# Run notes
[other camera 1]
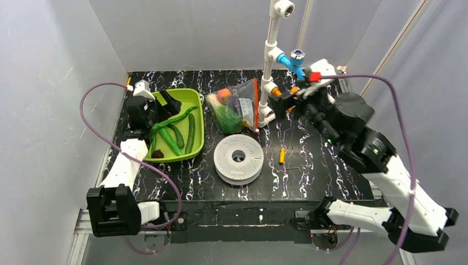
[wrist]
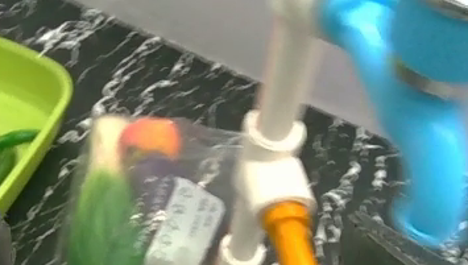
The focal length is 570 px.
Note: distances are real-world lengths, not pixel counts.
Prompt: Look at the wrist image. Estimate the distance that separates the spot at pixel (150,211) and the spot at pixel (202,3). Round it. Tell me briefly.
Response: Straight line: 36 cm.

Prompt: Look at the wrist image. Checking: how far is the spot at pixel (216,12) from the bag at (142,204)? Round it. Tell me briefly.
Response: That's roughly 35 cm.

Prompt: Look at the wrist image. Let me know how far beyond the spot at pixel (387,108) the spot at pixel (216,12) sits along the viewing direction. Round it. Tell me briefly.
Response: 62 cm, approximately.

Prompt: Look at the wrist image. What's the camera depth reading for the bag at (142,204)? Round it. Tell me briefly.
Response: Around 55 cm.

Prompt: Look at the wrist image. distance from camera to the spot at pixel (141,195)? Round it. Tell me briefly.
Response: I'd say 56 cm.

